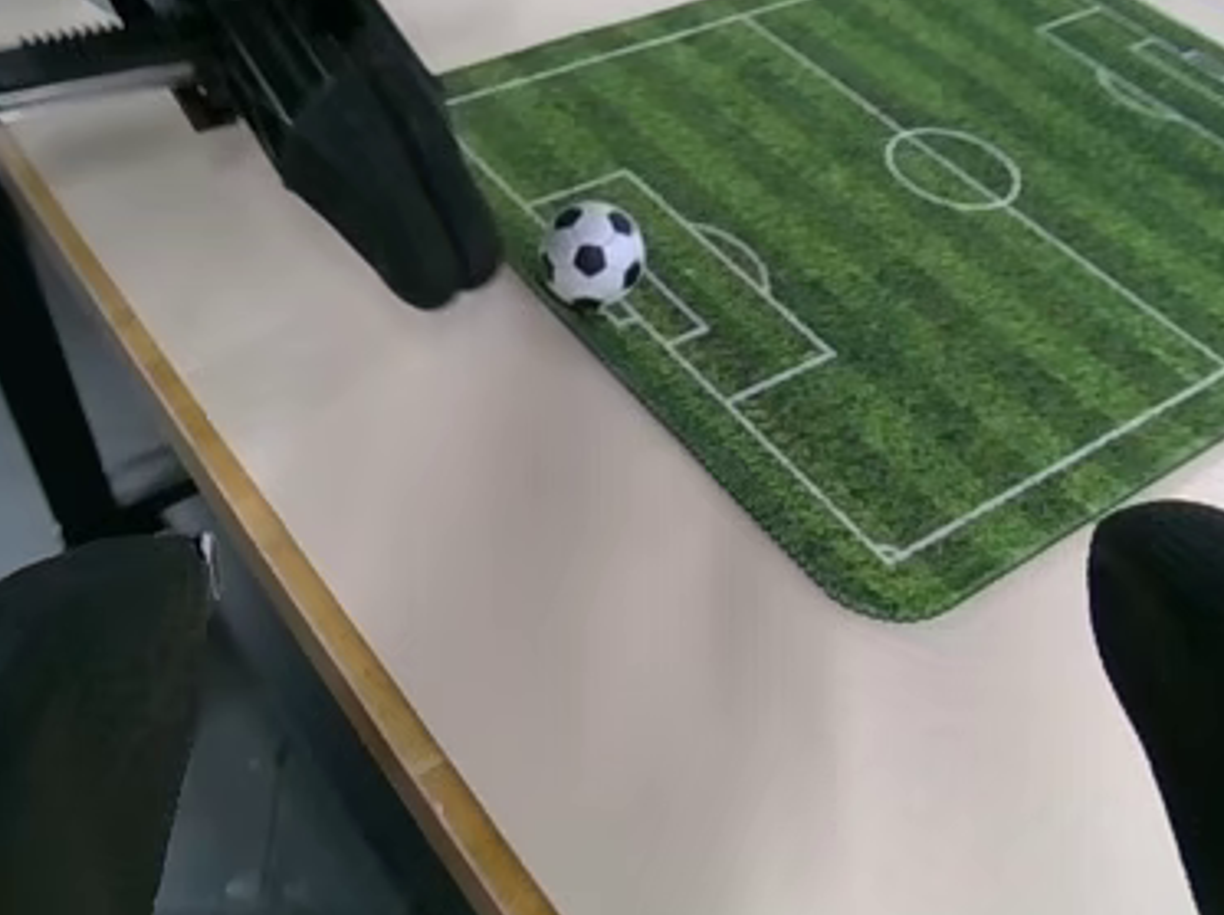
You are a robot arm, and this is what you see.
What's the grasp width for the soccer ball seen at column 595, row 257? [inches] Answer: Something like 0.9 inches.
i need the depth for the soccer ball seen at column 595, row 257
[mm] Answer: Looks like 285 millimeters.
